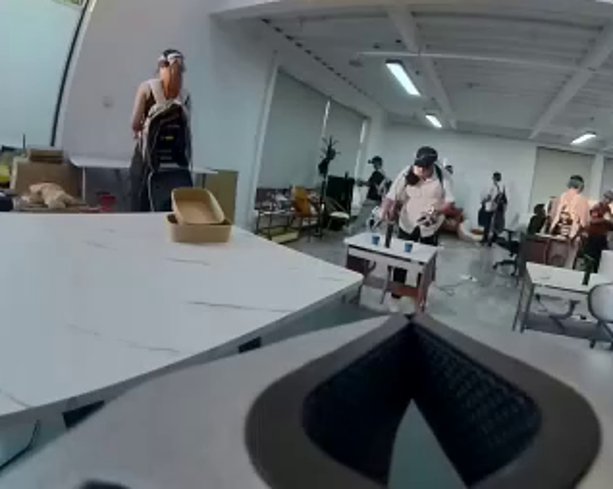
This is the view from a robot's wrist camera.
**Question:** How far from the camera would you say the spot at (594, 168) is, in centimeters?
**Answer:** about 301.9 cm

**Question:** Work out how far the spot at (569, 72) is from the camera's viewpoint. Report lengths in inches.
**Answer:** about 80.4 in

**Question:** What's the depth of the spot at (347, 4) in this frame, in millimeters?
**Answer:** about 1953 mm

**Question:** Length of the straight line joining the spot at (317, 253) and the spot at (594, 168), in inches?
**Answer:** about 181.5 in

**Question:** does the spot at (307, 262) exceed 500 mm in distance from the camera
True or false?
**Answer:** true

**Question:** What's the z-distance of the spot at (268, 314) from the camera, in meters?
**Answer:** about 0.510 m

